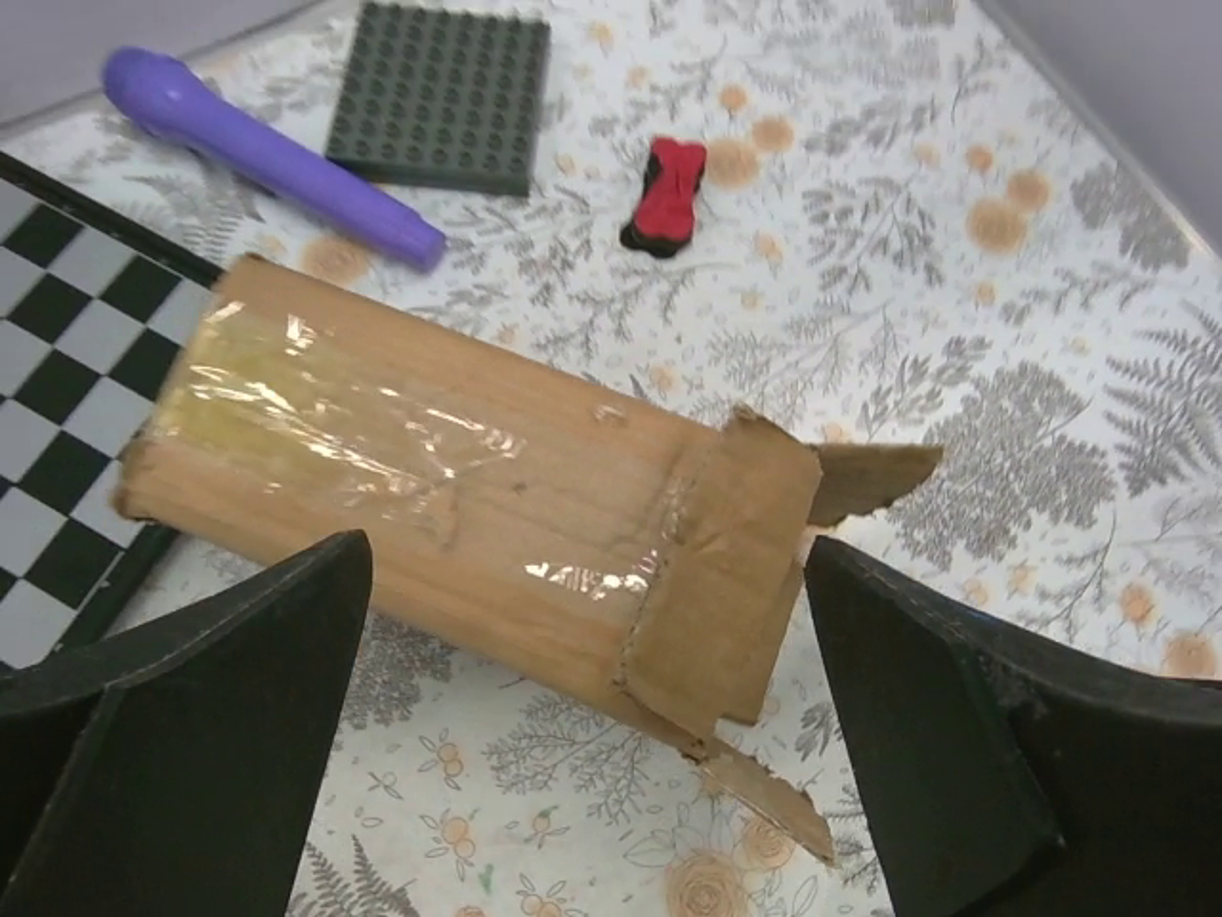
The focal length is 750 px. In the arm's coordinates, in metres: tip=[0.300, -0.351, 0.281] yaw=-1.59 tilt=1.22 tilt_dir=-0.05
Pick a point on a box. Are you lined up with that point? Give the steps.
Box: at (592, 539)
Going straight down, the gripper lands at: (568, 619)
Error right in the picture ~ 0.007 m
Error up in the picture ~ 0.025 m
Picture right, in the arm's axes = (cos(yaw), sin(yaw)) = (cos(-1.59), sin(-1.59)) = (-0.019, -1.000)
Picture up, in the arm's axes = (-sin(yaw), cos(yaw)) = (1.000, -0.019)
Move = error right * picture right + error up * picture up = 0.007 * (-0.019, -1.000) + 0.025 * (1.000, -0.019) = (0.025, -0.007) m
Goal = tip + move = (0.300, -0.351) + (0.025, -0.007) = (0.325, -0.358) m
Distance to move = sqrt(0.025**2 + (-0.007)**2) = 0.026 m
Lined up (within 0.02 m)? 0.026 >= 0.02, so no
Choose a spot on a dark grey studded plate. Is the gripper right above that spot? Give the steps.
Dark grey studded plate: at (440, 106)
Going straight down, the gripper lands at: (568, 619)
Error right in the picture ~ -0.082 m
Error up in the picture ~ 0.338 m
Picture right, in the arm's axes = (cos(yaw), sin(yaw)) = (cos(-1.59), sin(-1.59)) = (-0.019, -1.000)
Picture up, in the arm's axes = (-sin(yaw), cos(yaw)) = (1.000, -0.019)
Move = error right * picture right + error up * picture up = -0.082 * (-0.019, -1.000) + 0.338 * (1.000, -0.019) = (0.340, 0.076) m
Goal = tip + move = (0.300, -0.351) + (0.340, 0.076) = (0.640, -0.275) m
Distance to move = sqrt(0.340**2 + 0.076**2) = 0.348 m
Lined up (within 0.02 m)? 0.348 >= 0.02, so no
